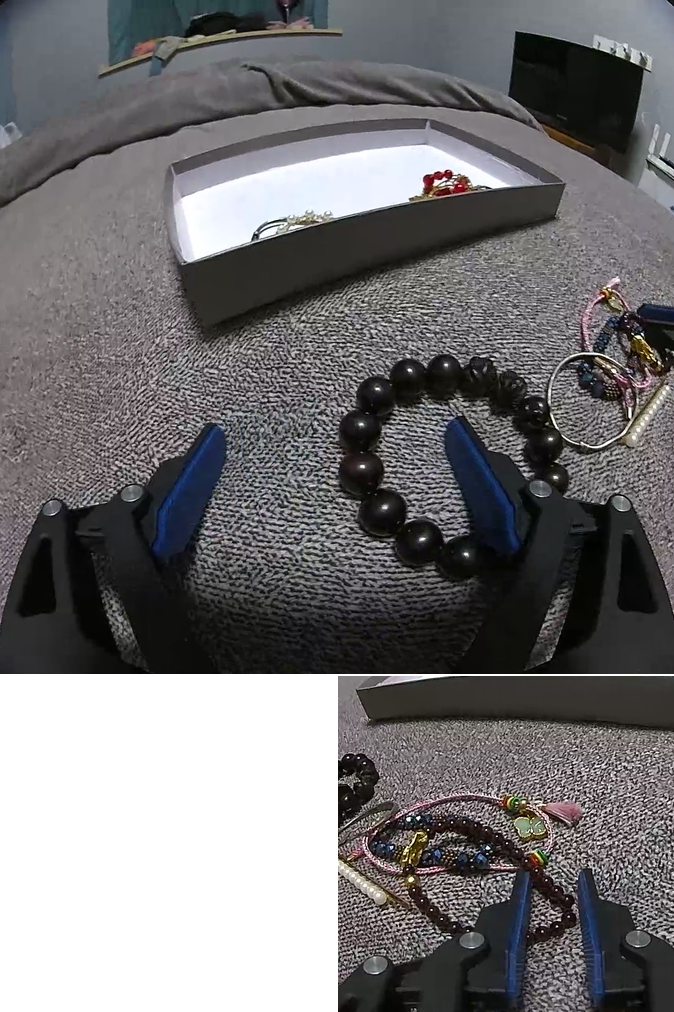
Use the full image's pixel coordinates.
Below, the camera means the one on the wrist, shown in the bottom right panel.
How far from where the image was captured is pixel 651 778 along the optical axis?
14.0 centimetres

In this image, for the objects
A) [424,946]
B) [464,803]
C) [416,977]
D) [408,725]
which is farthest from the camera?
[408,725]

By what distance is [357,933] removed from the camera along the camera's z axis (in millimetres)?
127

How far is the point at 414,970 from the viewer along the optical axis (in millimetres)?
76

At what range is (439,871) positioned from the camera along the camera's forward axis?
136 mm

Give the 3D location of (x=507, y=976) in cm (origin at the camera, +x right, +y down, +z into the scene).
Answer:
(0.0, 3.3, 7.3)

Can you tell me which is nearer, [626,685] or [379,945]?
[379,945]

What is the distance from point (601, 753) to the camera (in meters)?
0.160

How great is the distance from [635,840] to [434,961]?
90 millimetres

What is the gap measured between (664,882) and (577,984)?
49mm

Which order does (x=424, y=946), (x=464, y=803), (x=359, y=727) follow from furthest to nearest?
(x=359, y=727) > (x=464, y=803) > (x=424, y=946)

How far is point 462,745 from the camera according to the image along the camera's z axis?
19.9 centimetres

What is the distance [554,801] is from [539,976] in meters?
0.081

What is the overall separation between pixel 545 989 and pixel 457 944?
3.8 centimetres

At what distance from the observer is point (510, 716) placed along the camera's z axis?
0.689 feet

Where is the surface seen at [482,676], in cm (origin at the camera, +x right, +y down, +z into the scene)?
(-1.9, -11.1, 19.1)

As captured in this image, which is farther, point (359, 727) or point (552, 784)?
point (359, 727)

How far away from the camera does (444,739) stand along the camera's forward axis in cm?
21.1

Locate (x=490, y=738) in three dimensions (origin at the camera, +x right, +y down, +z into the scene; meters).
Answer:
(-0.011, -0.067, 0.196)

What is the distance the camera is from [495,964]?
0.077 m

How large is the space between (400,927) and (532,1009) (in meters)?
0.061

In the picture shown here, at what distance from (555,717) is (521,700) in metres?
0.025

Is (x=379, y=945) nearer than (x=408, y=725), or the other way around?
(x=379, y=945)
